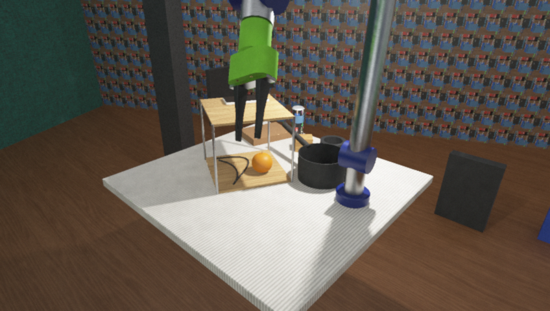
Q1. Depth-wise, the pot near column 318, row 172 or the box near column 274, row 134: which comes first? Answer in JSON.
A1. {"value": "pot"}

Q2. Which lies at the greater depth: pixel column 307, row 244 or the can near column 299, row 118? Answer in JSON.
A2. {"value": "can near column 299, row 118"}

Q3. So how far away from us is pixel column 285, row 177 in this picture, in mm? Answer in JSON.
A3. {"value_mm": 1188}

